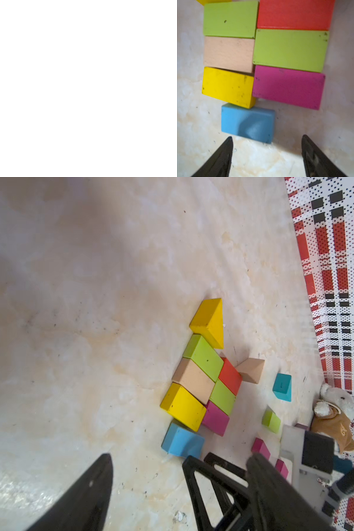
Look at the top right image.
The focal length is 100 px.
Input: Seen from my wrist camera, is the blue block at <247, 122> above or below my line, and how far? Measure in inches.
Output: up by 0.5
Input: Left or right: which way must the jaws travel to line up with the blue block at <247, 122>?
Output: left
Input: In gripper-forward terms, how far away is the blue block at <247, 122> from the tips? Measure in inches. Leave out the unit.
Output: 0.5
